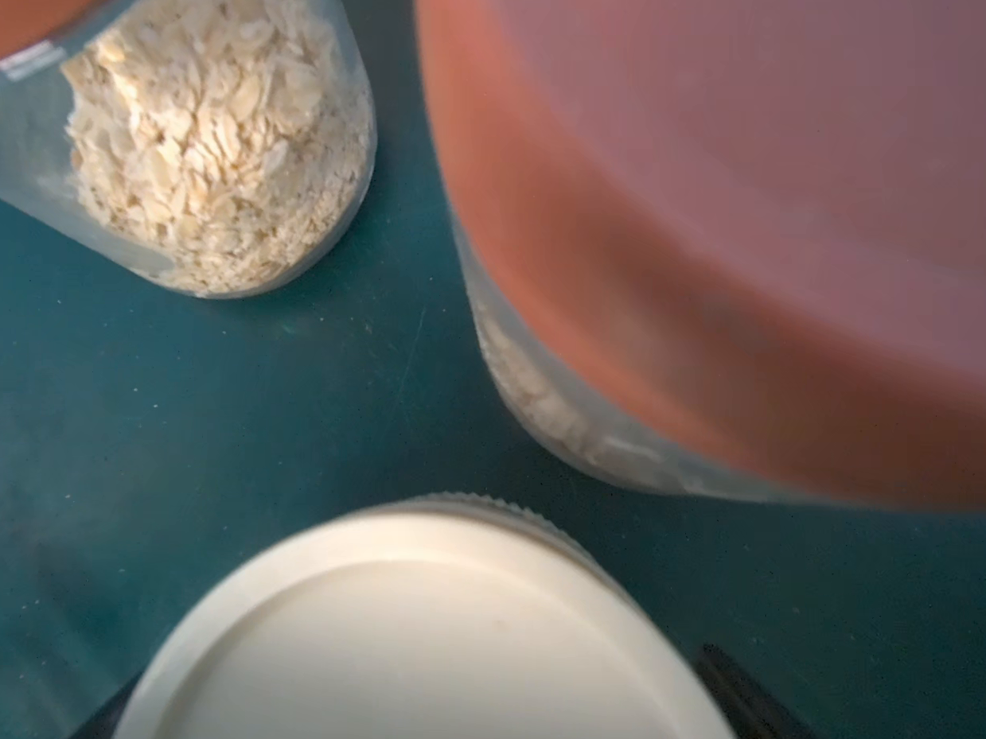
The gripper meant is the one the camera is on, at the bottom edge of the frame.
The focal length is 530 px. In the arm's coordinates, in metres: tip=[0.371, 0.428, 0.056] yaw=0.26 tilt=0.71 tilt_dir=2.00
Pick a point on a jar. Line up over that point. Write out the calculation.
Jar: at (171, 126)
Where the gripper would land: (449, 640)
Error right in the picture ≈ -0.040 m
Error up in the picture ≈ 0.086 m
Picture right, in the arm's axes = (cos(yaw), sin(yaw)) = (cos(0.26), sin(0.26)) = (0.966, 0.257)
Picture up, in the arm's axes = (-sin(yaw), cos(yaw)) = (-0.257, 0.966)
Move = error right × picture right + error up × picture up = -0.040 × (0.966, 0.257) + 0.086 × (-0.257, 0.966) = (-0.061, 0.073) m
Goal = tip + move = (0.371, 0.428) + (-0.061, 0.073) = (0.310, 0.501) m
Distance to move = √((-0.061)² + 0.073²) = 0.095 m
Lined up already (within 0.02 m)? 0.095 ≥ 0.02, so no
